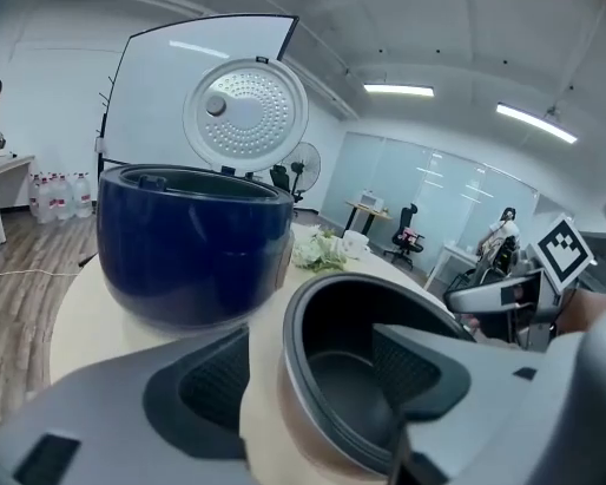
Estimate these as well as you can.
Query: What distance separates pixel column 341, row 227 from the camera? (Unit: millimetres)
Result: ~4371 mm.
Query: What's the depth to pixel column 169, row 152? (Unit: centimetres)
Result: ~213.4 cm.
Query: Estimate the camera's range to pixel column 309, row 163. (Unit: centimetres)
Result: ~261.1 cm.
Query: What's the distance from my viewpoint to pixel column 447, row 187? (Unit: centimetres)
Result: ~275.9 cm.
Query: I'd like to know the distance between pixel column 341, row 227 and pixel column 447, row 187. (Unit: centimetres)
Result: ~251.7 cm.
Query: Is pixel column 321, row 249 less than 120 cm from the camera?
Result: Yes.
